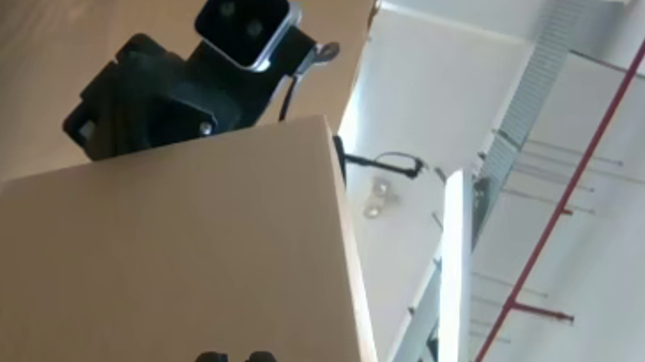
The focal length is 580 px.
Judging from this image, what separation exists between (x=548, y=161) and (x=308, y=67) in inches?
140.73

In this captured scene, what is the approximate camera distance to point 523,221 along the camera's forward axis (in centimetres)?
375.2

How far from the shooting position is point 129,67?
8.08 inches

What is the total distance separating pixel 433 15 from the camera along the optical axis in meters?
3.604

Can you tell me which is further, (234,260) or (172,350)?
(234,260)

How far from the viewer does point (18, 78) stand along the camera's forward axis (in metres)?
0.491

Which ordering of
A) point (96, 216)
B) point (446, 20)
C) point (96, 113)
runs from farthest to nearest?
point (446, 20) > point (96, 113) > point (96, 216)

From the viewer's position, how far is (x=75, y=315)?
0.146 meters

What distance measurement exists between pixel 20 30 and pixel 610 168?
3.782m

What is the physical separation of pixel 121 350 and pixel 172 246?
3.7 centimetres

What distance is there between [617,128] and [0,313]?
395.5cm

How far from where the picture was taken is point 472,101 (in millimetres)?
3824

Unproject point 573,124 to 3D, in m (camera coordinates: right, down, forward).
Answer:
(1.420, -0.328, 3.569)

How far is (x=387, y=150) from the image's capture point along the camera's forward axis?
3.882 metres

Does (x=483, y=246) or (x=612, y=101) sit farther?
(x=483, y=246)

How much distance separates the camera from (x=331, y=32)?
3.021 ft

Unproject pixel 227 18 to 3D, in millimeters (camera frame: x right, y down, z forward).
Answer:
(-48, -81, 283)

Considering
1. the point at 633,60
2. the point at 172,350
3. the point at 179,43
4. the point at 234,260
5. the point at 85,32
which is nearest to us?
the point at 172,350

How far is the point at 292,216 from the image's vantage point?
0.544 feet

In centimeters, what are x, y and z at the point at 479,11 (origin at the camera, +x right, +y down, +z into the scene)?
(91.8, -101.9, 362.0)

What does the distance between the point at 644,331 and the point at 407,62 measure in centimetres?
202.3

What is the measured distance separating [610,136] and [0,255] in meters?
3.940

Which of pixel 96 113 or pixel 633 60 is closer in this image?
pixel 96 113
